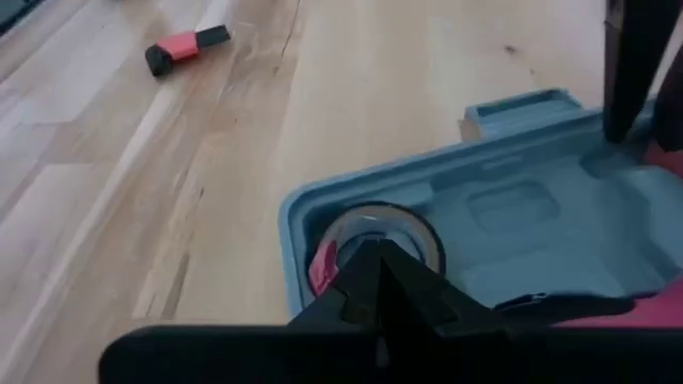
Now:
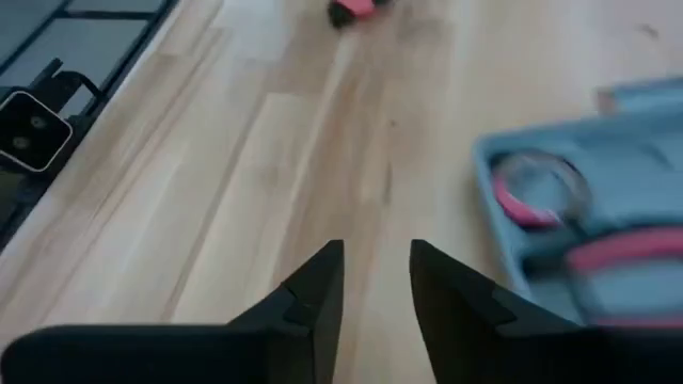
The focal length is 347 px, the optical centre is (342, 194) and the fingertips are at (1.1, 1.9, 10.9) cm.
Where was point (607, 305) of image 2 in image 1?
out of view
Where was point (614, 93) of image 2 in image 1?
[473, 115]
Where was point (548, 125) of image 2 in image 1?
[389, 165]
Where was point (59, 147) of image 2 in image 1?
out of view
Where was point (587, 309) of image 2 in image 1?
out of view
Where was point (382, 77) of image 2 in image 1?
[201, 131]
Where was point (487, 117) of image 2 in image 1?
[325, 163]
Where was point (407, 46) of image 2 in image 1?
[239, 89]
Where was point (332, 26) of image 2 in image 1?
[152, 74]
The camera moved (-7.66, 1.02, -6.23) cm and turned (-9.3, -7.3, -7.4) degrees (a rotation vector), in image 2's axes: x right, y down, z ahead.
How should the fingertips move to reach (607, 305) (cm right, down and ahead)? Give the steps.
In image 1: out of view, so can't triangulate
Depth by eye: about 15.2 cm
Right of the camera: about 11.8 cm
Down from the camera: about 4.9 cm
From the fingertips = (right, down, depth) - fingertips = (11.8, 4.9, 15.2) - (1.1, 1.9, 10.9) = (10.7, 3.0, 4.3) cm
Between the fingers? no
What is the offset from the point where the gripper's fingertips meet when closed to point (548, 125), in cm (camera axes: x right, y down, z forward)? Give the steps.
In image 1: (389, 165)
Lens distortion: small
With the camera's turn undone = (389, 165) rotated by (9.3, 7.3, 7.4) degrees = (444, 115)
Shift in x = 444 - 548 = -104 px
Pixels from centre = 444 - 342 = 102 px
Depth = (focal length * move right - pixels from centre * move ahead) / shift = (347 * (-7.66) - 102 * (-6.23)) / (-104) = (-2658.02 - (-635.46)) / (-104) = -2022.56 / (-104) = 19.4 cm
Right of the camera = (x - centre x) * depth / focal length = (548 - 342) * 19.4 / 347 = 11.5 cm
Down from the camera = (y - centre y) * depth / focal length = (125 - 194) * 19.4 / 347 = -3.9 cm
From the fingertips = (right, down, depth) - fingertips = (11.5, -3.9, 19.4) - (1.1, 1.9, 10.9) = (10.4, -5.8, 8.5) cm
Between the fingers? no
